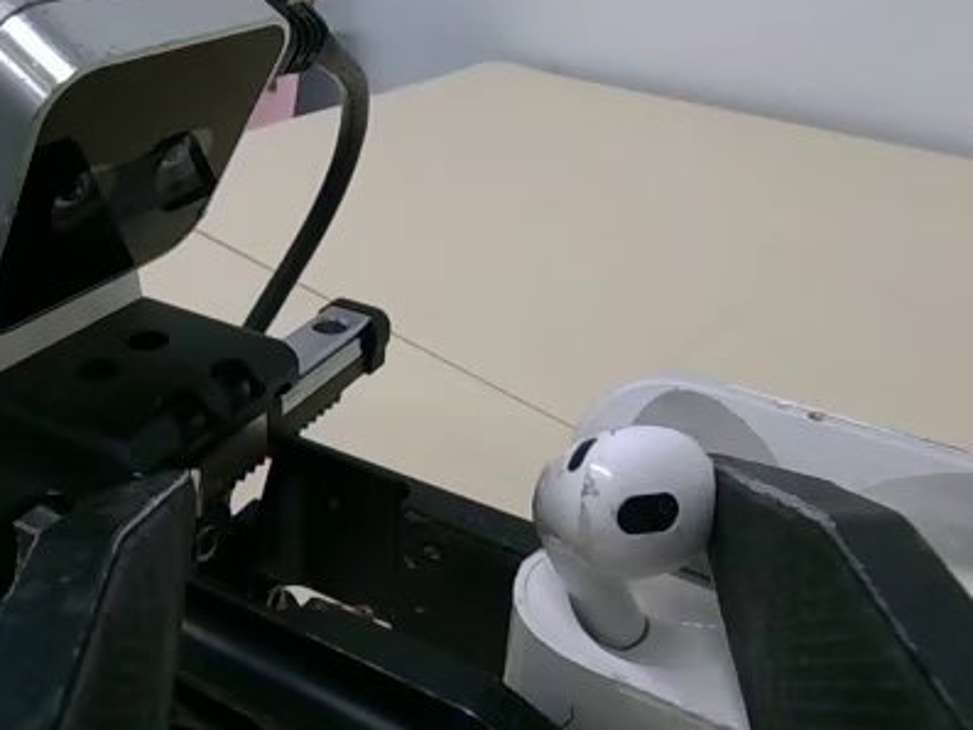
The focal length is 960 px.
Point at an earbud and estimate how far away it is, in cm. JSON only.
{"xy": [623, 508], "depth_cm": 9.3}
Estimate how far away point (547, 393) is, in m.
0.38
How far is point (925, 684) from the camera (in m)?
0.06
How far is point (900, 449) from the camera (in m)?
0.11
